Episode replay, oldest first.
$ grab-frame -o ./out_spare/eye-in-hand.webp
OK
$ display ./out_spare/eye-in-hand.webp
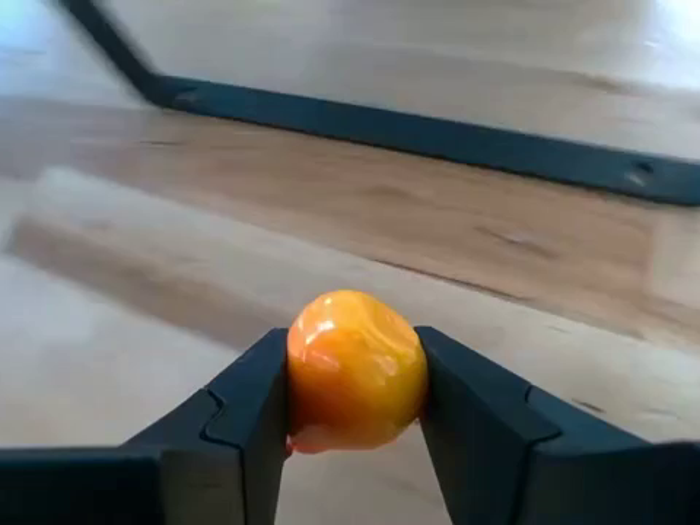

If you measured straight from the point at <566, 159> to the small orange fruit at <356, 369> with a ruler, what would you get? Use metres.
0.112m
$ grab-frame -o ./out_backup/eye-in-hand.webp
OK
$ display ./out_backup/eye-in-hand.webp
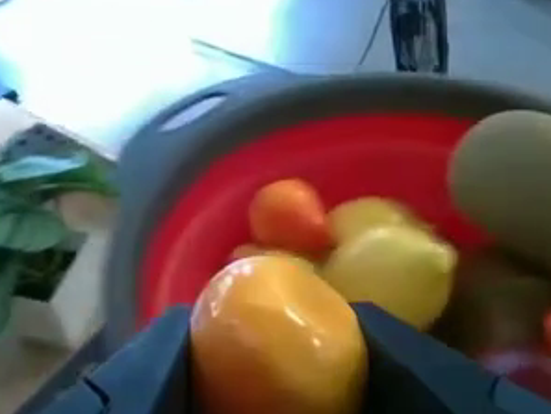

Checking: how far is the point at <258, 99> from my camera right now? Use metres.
0.259m
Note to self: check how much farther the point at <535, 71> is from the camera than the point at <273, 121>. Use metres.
1.905m
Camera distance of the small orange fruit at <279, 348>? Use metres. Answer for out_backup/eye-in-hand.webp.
0.089m
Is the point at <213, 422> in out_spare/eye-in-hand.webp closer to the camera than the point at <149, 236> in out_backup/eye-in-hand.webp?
yes
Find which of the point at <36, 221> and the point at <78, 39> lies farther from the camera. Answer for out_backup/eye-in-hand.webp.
the point at <78, 39>
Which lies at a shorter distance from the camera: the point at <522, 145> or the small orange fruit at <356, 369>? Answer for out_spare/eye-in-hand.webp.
the small orange fruit at <356, 369>
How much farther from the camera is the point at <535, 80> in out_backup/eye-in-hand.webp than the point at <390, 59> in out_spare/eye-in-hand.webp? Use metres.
1.931m
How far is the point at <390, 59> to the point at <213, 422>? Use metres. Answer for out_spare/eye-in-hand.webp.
0.166m
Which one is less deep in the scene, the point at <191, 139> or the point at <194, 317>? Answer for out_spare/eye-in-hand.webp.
the point at <194, 317>
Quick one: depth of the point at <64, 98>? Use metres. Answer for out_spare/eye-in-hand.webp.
0.214m
